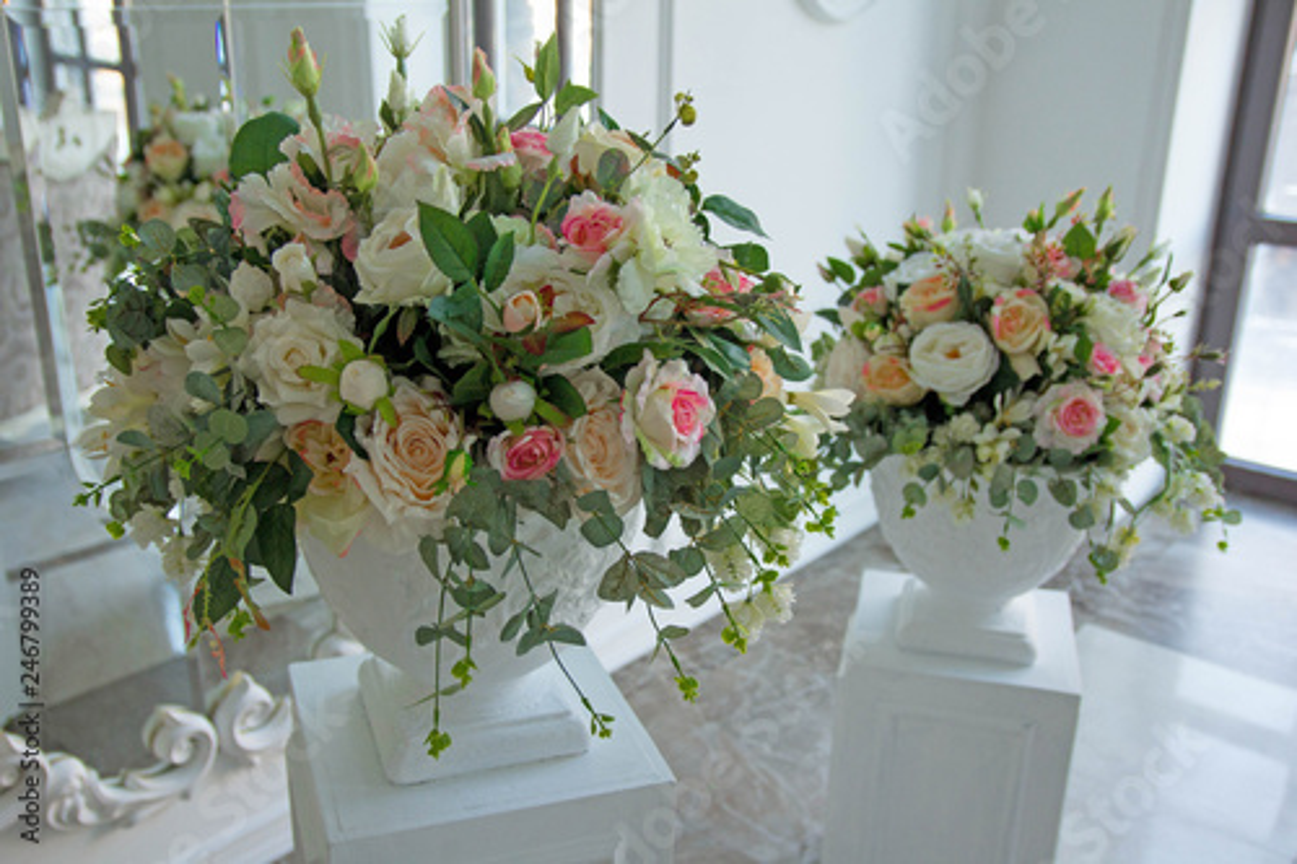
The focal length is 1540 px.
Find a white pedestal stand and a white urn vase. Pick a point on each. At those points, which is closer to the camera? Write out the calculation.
White pedestal stand: at (948, 743), depth ≈ 201.0 cm
White urn vase: at (501, 675), depth ≈ 140.4 cm
Comparison: 140.4 < 201.0
Closer: white urn vase
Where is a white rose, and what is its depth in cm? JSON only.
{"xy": [411, 460], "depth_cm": 116.9}
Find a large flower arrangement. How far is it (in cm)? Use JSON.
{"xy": [463, 361], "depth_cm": 121.8}
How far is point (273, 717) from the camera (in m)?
2.22
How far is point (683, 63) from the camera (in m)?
2.63
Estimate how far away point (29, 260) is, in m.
1.85
